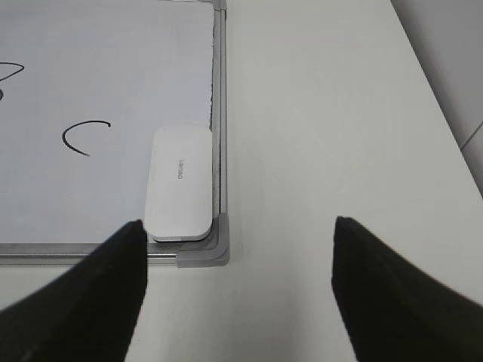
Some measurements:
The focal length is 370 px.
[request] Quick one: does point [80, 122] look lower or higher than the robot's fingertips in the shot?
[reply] higher
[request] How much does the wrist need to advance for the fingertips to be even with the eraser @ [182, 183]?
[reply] ~21.5cm
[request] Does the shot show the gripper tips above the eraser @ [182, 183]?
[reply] no
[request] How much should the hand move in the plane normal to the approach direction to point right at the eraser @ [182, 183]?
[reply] 5.1cm left, then 8.6cm down
